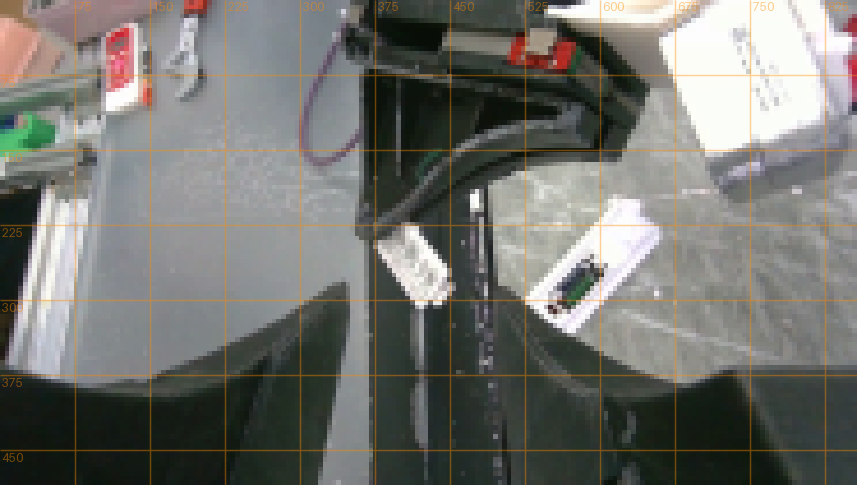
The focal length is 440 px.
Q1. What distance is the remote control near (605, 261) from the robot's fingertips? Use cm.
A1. 25.7cm.

